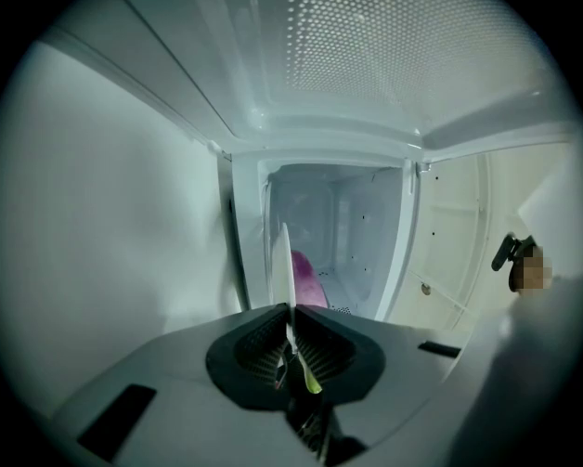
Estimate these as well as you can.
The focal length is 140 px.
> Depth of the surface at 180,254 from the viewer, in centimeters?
roughly 8.6 cm
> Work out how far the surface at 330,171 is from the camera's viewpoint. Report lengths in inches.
roughly 11.7 in
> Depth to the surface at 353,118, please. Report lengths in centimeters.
roughly 8.0 cm
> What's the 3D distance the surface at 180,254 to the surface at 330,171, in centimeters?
roughly 31.3 cm
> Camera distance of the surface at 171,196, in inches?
roughly 3.0 in
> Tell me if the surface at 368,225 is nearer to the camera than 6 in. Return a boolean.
false
